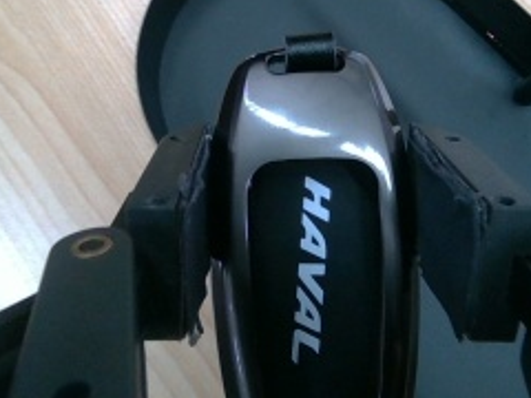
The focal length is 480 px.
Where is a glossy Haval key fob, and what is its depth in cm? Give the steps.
Location: (313, 266)
Edge pixels: (226, 216), (399, 216)
Span in pixels = 399 - 226 = 173 px
Physical span ~ 3.2 cm
Depth = focal length * physical span / span in pixels = 480 * 3.2 / 173 = 8.9 cm
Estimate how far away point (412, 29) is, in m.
0.231
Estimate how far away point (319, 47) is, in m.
0.102
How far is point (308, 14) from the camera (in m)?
0.238
